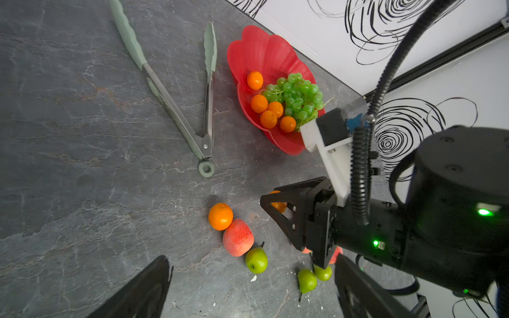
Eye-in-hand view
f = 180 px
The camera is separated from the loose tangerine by 232 mm.
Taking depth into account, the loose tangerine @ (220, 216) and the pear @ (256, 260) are 79 mm apart.
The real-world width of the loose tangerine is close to 32 mm.
